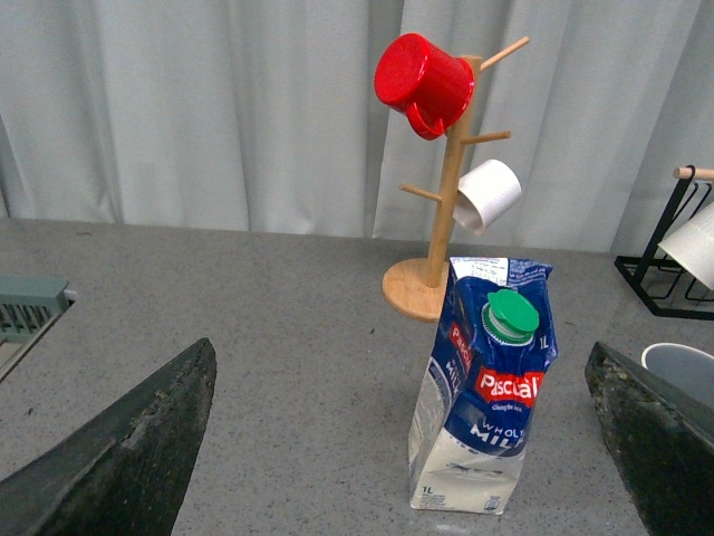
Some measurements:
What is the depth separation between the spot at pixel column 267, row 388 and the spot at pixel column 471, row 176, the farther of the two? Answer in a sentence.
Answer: With the spot at pixel column 267, row 388 set to zero depth, the spot at pixel column 471, row 176 sits at 7.6 cm.
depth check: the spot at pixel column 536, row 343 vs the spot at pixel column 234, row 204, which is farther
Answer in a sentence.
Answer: Ranking the spot at pixel column 536, row 343 and the spot at pixel column 234, row 204 by depth, the farther comes out as the spot at pixel column 234, row 204.
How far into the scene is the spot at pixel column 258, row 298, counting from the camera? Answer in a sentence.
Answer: From the lens, the spot at pixel column 258, row 298 is about 56.4 cm away.
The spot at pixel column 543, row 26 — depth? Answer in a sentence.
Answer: The z-distance from the camera to the spot at pixel column 543, row 26 is 53.2 cm.
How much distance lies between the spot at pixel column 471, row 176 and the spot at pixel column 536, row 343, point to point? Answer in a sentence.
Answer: Measured in 3D, the distance from the spot at pixel column 471, row 176 to the spot at pixel column 536, row 343 is 30.6 cm.
